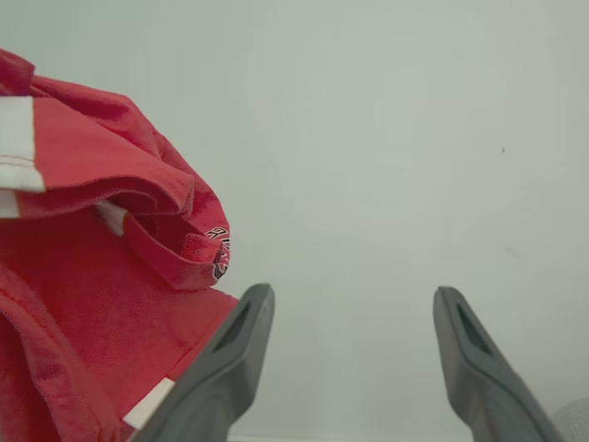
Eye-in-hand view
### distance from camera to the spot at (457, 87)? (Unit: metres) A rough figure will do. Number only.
0.59

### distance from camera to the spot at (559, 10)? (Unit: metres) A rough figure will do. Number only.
0.54

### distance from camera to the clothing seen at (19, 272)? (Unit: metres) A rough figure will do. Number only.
0.17

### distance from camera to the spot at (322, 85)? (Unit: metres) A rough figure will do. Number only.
0.66

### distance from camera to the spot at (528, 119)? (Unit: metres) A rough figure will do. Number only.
0.57

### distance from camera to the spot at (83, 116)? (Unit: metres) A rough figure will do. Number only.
0.21

